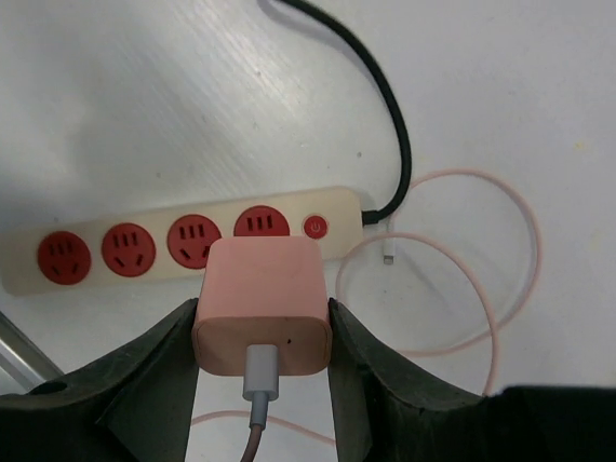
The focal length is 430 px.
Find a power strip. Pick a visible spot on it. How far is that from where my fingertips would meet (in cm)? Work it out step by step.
Where the fingertips would meet: pixel (263, 309), depth ~ 14.9 cm
Power strip: pixel (154, 245), depth ~ 28.0 cm
Forward = object depth - fingertip depth = 28.0 - 14.9 = 13.1 cm
Right of the fingertips ~ -7.7 cm
Down from the fingertips ~ -2.6 cm
Total distance = sqrt(forward**2 + right**2 + down**2) = sqrt(13.1**2 + (-7.7)**2 + (-2.6)**2) = 15.4 cm
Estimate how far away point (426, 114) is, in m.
0.29
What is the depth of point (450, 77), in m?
0.28
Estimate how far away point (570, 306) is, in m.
0.32
